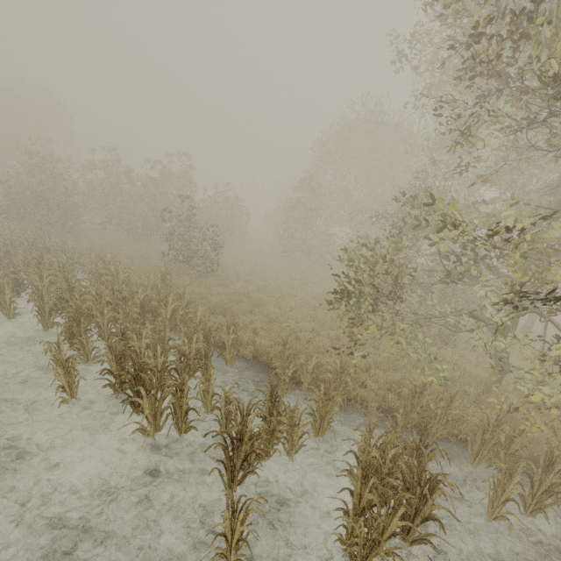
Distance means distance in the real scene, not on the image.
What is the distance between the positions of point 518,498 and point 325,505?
428 centimetres

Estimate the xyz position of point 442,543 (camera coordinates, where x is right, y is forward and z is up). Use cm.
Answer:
(290, 502, -472)

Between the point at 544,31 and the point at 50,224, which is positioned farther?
the point at 50,224

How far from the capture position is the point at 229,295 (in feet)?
44.3

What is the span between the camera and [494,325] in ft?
16.6

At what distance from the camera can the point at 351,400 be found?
8.07 m

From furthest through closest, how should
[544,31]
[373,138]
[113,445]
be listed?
[373,138] → [113,445] → [544,31]

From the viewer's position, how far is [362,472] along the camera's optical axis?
15.7 ft

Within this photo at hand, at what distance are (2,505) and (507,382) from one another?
1317 cm

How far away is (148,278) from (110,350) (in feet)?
17.7

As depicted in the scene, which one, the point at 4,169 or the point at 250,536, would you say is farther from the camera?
the point at 4,169

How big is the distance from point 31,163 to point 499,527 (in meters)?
32.2

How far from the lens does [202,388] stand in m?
6.37

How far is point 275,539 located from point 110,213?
2558 cm

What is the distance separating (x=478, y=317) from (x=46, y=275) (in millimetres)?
15813

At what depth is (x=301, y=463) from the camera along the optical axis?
6242 mm

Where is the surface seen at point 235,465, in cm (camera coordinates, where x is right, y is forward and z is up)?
(-82, 510, -336)

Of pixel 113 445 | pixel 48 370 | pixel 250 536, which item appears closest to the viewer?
pixel 250 536

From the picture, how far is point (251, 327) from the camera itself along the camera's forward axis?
11.1 metres

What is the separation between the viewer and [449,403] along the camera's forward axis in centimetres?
656

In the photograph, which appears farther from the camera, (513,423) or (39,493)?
(513,423)

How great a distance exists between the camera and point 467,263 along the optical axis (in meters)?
6.30

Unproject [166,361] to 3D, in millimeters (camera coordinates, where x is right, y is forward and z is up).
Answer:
(-2979, 7305, -2112)
